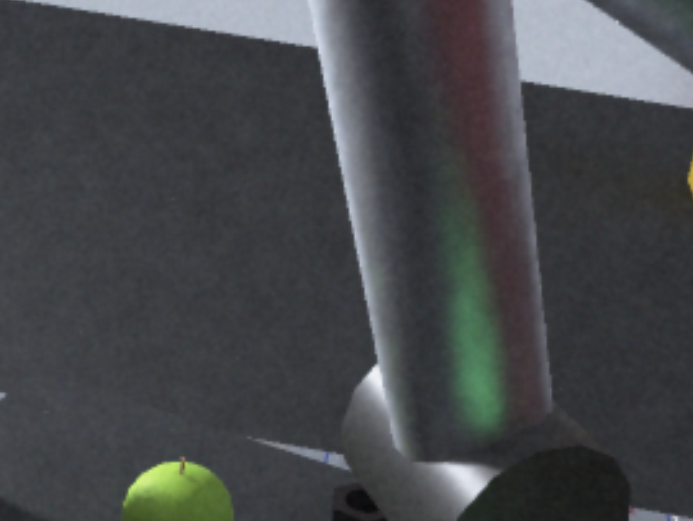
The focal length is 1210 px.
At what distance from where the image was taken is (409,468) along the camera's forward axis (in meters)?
0.575

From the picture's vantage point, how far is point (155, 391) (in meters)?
2.414

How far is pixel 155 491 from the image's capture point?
0.676 meters

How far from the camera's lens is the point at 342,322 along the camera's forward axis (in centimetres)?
280.3

